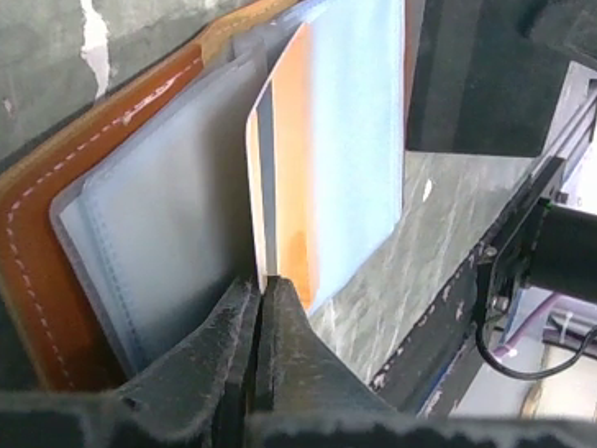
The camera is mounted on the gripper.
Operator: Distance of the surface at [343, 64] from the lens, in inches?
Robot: 6.9 inches
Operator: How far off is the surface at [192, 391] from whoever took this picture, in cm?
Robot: 8.2 centimetres
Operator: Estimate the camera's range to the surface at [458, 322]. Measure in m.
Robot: 0.393 metres
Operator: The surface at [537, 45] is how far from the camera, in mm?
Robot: 218 millimetres
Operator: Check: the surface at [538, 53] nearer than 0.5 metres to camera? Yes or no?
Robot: yes
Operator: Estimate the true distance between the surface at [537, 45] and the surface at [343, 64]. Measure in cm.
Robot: 8.3 centimetres
